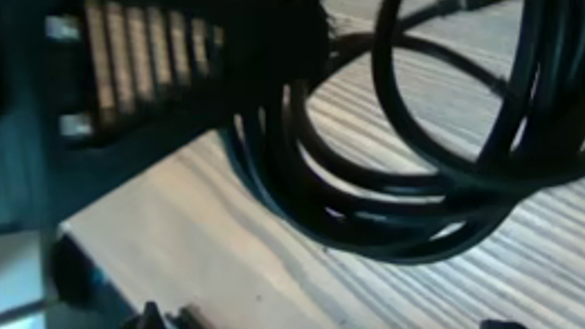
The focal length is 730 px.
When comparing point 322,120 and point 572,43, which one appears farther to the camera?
point 322,120

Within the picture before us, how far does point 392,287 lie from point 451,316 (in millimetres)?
40

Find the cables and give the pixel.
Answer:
(518, 21)

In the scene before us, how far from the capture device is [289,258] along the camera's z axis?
0.45 m

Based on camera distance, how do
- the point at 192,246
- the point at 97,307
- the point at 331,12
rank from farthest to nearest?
the point at 97,307
the point at 192,246
the point at 331,12

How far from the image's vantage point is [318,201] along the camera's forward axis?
188 millimetres

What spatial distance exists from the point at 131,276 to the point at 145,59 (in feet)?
1.77

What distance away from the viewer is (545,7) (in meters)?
0.15

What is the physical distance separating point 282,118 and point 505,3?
139 millimetres

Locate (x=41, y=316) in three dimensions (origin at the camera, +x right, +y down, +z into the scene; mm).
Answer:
(-855, 514, 2615)

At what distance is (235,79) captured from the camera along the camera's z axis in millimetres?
172

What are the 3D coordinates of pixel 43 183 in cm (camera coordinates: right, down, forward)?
(-5.1, 0.4, 15.4)

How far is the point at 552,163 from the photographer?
0.16 m

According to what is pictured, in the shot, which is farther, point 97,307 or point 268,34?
point 97,307

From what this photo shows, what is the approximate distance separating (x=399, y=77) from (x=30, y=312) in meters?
2.33

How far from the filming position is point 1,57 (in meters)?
0.15

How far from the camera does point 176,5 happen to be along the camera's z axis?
16.3 centimetres

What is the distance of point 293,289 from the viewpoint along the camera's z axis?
453 mm
